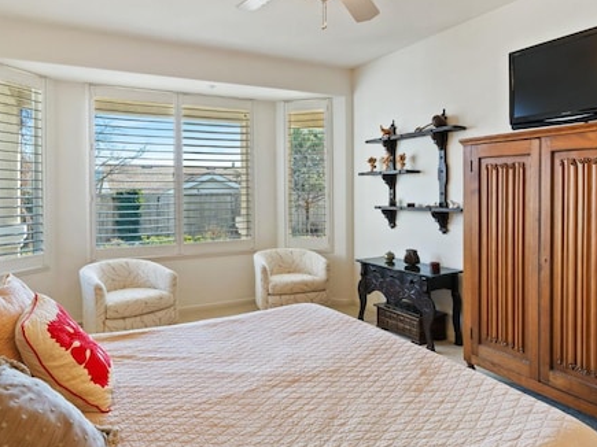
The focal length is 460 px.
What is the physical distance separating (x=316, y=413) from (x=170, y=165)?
12.7 ft

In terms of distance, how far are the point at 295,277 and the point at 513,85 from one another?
269 centimetres

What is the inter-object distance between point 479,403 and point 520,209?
5.17ft

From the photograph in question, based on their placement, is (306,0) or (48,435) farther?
(306,0)

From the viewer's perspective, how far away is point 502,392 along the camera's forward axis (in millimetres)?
1702

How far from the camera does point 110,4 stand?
10.8 ft

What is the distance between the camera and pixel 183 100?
195 inches

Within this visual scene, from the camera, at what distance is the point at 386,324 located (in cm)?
427

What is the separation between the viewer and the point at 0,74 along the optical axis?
380 centimetres

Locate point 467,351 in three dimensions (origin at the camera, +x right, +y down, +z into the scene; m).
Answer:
(1.18, 0.89, 3.29)

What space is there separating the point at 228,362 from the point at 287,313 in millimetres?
714

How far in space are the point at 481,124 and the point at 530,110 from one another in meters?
0.74

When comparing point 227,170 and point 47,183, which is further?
point 227,170

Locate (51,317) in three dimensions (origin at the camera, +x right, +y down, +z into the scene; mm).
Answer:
(-906, 340, 1733)

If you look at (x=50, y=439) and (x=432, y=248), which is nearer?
(x=50, y=439)

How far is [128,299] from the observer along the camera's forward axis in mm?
3901

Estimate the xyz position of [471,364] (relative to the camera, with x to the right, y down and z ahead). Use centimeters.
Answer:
(121, 97, 329)

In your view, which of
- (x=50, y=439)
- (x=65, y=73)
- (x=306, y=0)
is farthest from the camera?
(x=65, y=73)

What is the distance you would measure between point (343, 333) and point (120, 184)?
3.29 meters

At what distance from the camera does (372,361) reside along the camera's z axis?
2.03m

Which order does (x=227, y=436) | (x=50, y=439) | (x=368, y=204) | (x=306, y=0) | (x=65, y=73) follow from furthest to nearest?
(x=368, y=204), (x=65, y=73), (x=306, y=0), (x=227, y=436), (x=50, y=439)

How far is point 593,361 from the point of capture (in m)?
2.48

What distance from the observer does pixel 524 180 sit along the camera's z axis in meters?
2.77
